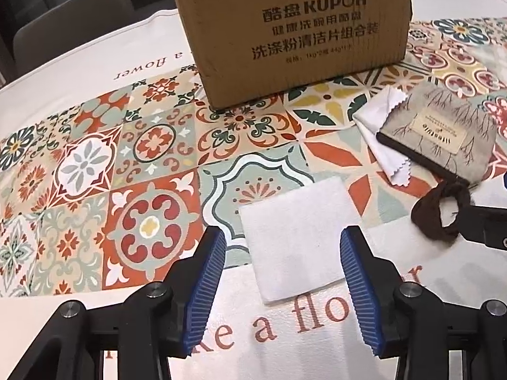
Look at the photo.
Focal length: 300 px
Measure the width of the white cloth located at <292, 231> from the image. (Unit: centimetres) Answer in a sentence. I'd put it at 8.0 centimetres.
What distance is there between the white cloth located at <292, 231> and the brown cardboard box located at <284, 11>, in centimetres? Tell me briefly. Around 18.3 centimetres, point to point.
